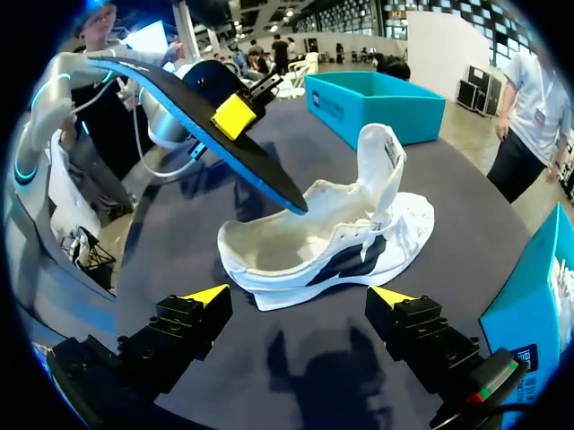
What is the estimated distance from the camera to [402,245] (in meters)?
0.199

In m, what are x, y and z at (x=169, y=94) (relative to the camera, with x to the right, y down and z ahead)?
(-0.067, -0.065, 0.063)

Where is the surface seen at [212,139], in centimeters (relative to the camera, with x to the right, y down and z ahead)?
(-4.1, -3.8, 7.5)

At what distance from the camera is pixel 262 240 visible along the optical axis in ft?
0.711

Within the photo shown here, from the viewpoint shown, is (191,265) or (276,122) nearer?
(191,265)

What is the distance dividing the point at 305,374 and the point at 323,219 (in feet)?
0.627

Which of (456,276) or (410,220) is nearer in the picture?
(410,220)

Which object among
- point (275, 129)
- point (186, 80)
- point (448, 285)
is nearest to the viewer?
point (186, 80)

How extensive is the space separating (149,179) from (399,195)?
29.67 inches

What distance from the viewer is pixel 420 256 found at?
0.778ft

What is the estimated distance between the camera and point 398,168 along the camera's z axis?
0.114 meters

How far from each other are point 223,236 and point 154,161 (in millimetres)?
770

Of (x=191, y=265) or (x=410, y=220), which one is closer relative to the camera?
(x=410, y=220)

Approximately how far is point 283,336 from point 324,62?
665.6 centimetres

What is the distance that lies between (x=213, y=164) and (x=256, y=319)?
0.424 metres

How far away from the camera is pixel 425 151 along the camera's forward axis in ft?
1.281

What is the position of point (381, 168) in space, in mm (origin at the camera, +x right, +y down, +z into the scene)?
(80, -50, 167)

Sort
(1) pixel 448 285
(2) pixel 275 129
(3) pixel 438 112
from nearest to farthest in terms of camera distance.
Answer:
(1) pixel 448 285 → (3) pixel 438 112 → (2) pixel 275 129

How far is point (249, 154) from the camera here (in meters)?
0.117

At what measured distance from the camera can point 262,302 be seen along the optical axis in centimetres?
21.6

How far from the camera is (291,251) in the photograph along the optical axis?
0.779 feet

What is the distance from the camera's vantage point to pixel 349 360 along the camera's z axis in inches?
6.76

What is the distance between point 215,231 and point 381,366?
33.6 cm
